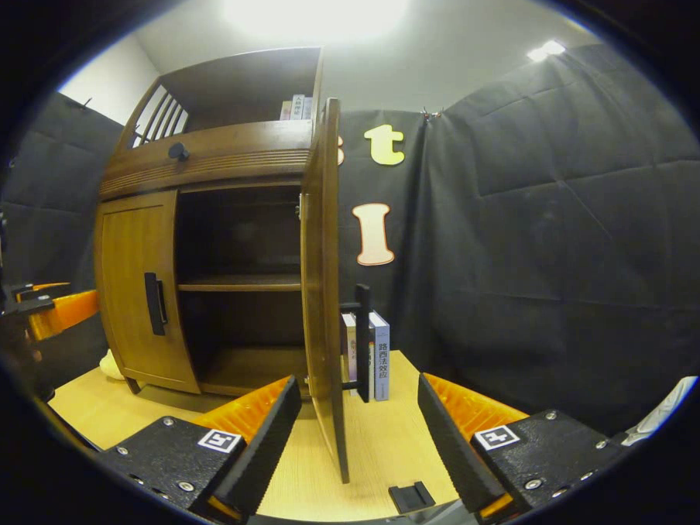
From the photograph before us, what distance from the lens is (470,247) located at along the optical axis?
79.1 cm

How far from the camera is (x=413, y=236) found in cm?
112.9

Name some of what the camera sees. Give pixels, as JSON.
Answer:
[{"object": "light wood floor", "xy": [388, 454]}]

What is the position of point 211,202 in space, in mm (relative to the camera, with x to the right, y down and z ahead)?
(-351, -173, 543)

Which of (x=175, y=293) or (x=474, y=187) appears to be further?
(x=474, y=187)

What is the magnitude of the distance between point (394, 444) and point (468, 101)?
1.39 m

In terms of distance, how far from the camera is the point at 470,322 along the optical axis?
748mm

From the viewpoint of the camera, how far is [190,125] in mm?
679

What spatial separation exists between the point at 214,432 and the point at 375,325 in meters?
0.52

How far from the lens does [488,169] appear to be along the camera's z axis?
0.71 meters

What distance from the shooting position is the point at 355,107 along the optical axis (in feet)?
3.85

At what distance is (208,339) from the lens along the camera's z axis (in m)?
0.65

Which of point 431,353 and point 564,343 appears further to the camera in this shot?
point 431,353

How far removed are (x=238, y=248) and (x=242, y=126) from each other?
0.37 meters

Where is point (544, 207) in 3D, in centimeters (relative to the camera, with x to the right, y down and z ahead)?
(53.4, -17.7, 51.4)

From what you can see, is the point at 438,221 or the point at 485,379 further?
the point at 438,221

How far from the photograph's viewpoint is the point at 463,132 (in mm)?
833

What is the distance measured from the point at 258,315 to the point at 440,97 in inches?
64.58
